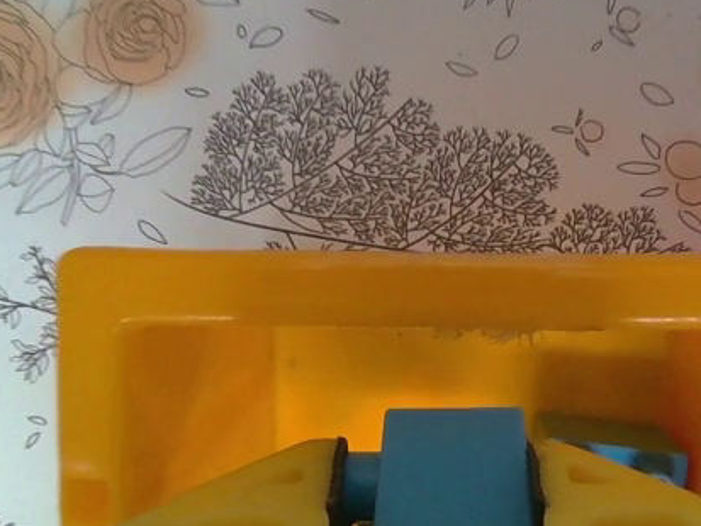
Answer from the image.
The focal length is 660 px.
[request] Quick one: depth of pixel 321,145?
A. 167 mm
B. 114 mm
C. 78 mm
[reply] A. 167 mm
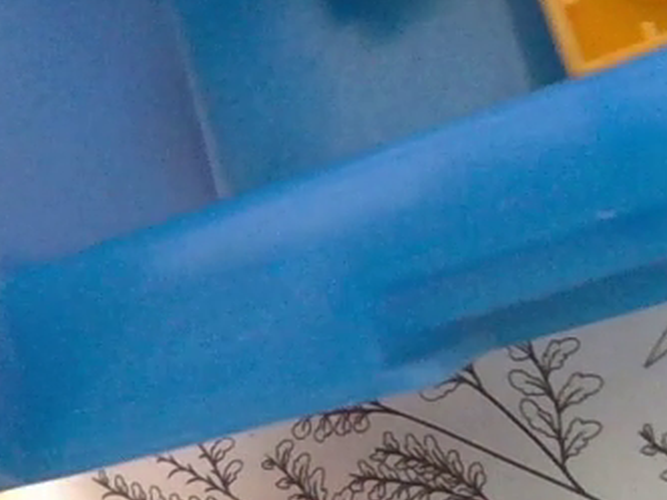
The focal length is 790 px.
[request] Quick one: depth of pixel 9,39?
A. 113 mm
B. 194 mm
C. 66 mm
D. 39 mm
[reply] C. 66 mm
